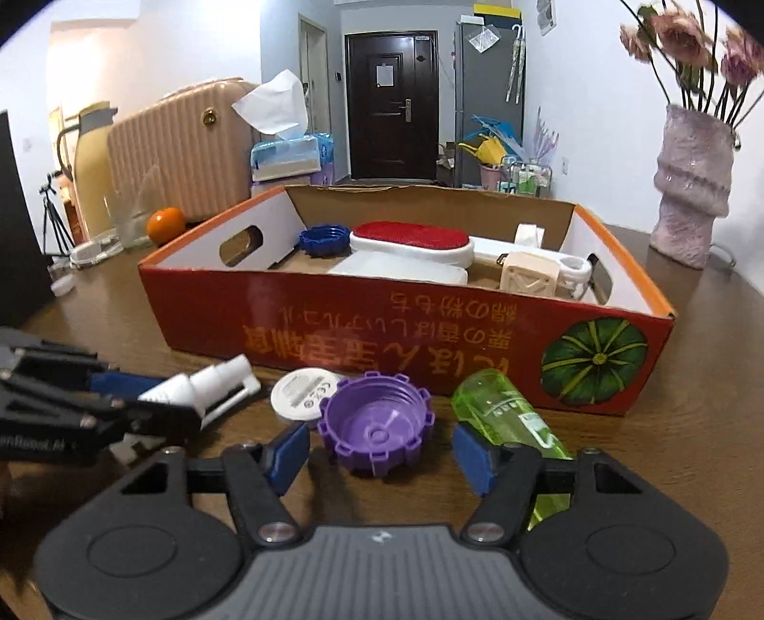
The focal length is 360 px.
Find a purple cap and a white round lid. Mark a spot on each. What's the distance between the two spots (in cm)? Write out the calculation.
Purple cap: at (377, 429), depth ≈ 16.2 cm
White round lid: at (303, 394), depth ≈ 18.6 cm
Offset in the image plane ≈ 4.2 cm
Depth offset = 18.6 − 16.2 = 2.4 cm
Distance = √(offset in the image plane² + depth offset²) = √(4.2² + 2.4²) = 4.8 cm
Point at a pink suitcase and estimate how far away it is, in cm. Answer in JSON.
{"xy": [186, 153], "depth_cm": 42.6}
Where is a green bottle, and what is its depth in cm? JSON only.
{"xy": [506, 418], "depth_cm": 14.2}
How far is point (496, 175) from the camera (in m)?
2.21
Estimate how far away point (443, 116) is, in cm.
371.0
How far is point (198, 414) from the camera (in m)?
0.16
